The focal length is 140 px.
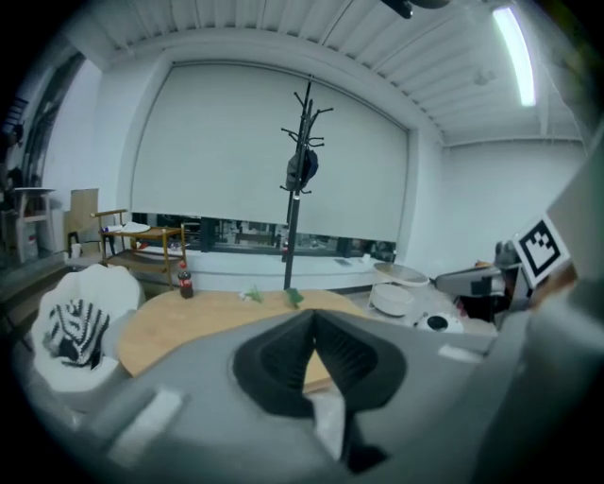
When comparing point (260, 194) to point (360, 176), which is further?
point (360, 176)

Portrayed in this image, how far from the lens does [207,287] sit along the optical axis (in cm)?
111.3

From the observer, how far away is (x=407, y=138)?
6.090 ft

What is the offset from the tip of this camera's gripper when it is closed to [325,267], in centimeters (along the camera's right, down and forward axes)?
(15.4, 29.5, 140.3)

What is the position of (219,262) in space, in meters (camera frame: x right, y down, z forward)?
(-0.846, 0.257, 1.188)

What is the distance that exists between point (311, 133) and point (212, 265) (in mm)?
1678

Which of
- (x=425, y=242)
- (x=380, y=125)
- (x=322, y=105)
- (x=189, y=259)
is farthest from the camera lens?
(x=425, y=242)

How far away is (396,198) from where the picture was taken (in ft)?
6.410

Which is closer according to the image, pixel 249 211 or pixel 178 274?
pixel 178 274

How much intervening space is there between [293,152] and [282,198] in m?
0.511

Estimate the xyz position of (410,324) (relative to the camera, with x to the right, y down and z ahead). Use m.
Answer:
(0.974, 0.879, 1.087)

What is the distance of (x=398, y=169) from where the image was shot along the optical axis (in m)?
1.882

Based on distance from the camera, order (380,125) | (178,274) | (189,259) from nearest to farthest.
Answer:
(178,274) → (189,259) → (380,125)

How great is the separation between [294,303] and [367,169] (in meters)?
1.786

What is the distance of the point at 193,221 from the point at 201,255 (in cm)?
42.5

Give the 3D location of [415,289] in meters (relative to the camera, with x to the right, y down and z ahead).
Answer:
(1.685, 0.879, 1.893)

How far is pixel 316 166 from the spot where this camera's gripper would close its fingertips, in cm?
96.2

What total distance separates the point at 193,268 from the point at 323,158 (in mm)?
1720

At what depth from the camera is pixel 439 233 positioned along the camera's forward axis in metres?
2.254

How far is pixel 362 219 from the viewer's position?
180.2 cm

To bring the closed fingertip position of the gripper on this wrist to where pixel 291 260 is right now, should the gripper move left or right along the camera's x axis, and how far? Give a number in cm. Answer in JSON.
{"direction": "left", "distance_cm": 14.3}

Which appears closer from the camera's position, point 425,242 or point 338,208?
point 338,208

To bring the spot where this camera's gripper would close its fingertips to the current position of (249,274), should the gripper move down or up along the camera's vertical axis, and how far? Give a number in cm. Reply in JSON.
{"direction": "down", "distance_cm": 31.4}

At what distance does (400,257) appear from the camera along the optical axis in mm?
2039

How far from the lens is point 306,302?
0.662 m

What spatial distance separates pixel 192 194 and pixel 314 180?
1.269 metres

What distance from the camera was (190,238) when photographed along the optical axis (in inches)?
54.62
